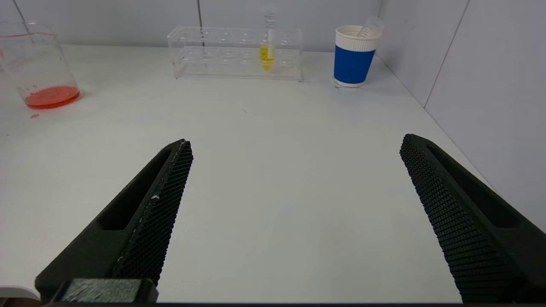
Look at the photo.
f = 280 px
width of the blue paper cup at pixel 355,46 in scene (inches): 2.5
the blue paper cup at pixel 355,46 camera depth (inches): 17.8
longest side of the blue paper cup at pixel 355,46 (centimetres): 11.1
